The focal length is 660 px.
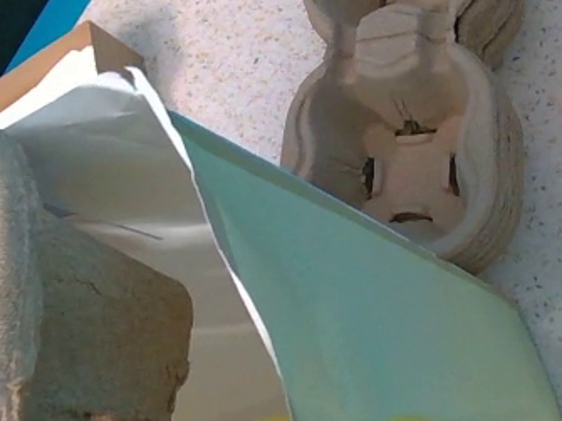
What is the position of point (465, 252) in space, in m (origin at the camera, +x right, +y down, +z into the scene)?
(0.075, 0.017, 0.263)

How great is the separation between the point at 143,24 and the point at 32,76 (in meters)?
0.098

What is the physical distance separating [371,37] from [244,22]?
0.210 metres

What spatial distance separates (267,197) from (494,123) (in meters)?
0.173

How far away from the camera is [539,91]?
35.2cm

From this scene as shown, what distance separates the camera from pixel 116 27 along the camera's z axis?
0.574 meters

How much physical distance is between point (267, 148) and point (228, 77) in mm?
74

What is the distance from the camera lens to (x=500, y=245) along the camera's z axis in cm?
28.0

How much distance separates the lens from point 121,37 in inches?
22.27

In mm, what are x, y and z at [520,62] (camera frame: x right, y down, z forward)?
(137, -84, 363)

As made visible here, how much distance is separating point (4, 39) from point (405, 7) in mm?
481

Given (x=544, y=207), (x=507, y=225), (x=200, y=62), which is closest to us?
(x=507, y=225)

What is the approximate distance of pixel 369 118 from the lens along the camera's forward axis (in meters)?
0.326

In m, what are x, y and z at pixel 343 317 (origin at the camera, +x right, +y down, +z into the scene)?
(0.012, 0.020, 0.123)

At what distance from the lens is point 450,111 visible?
0.308 meters

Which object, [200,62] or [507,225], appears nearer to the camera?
[507,225]

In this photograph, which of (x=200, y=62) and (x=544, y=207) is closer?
(x=544, y=207)

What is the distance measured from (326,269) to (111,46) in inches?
16.71

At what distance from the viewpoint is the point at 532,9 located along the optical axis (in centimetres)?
36.8

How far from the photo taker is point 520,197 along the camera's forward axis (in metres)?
0.285

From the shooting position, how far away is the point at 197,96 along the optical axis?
1.622 ft

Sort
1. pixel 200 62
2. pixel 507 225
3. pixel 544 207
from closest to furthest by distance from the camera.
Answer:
pixel 507 225 < pixel 544 207 < pixel 200 62
